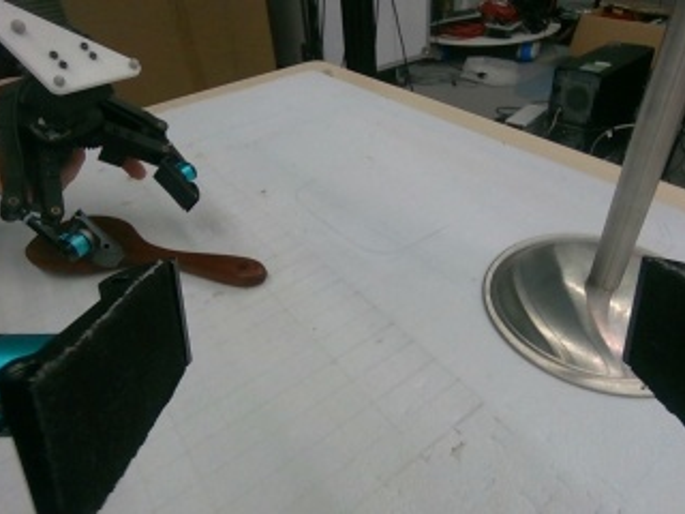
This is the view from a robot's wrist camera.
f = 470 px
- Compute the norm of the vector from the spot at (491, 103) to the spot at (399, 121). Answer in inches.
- The distance is about 74 in.
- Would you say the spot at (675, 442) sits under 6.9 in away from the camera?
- no
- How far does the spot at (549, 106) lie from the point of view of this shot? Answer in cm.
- 163 cm, roughly.
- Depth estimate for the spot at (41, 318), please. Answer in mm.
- About 341 mm.
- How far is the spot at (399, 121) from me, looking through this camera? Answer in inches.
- I'd estimate 22 in.
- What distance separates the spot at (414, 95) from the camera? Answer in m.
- Approximately 0.65 m.
